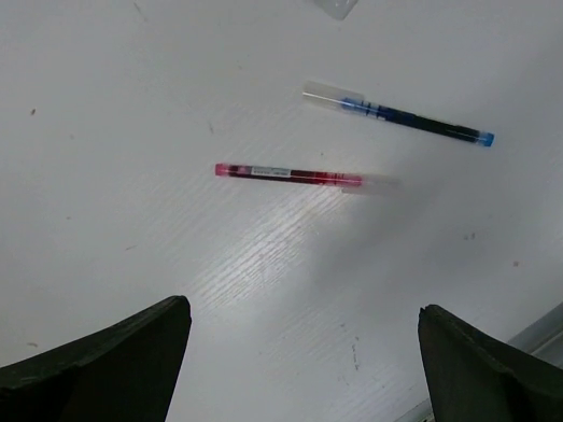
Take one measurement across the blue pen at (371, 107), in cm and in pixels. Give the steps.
True size ≈ 14.3 cm
Opposite edges: (303, 90), (493, 138)
Size in pixels = √((493 − 303)² + (138 − 90)²) = 196 px
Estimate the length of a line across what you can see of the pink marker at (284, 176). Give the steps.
True size ≈ 13.9 cm
Opposite edges: (215, 171), (396, 186)
Size in pixels = √((396 − 215)² + (186 − 171)²) = 182 px
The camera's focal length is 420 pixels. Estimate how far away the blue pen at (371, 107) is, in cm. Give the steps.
Distance from the camera = focal length × true size / size in pixels = 420 × 14.3 / 196 = 30.6 cm
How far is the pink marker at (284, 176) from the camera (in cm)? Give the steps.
Distance from the camera = focal length × true size / size in pixels = 420 × 13.9 / 182 = 32.1 cm
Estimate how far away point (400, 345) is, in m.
0.333
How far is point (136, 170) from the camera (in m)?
0.334
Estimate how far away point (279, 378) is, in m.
0.346
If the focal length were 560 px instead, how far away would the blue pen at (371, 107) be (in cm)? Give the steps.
Distance from the camera = focal length × true size / size in pixels = 560 × 14.3 / 196 = 40.9 cm
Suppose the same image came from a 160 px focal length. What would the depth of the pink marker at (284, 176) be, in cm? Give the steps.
Distance from the camera = focal length × true size / size in pixels = 160 × 13.9 / 182 = 12.2 cm
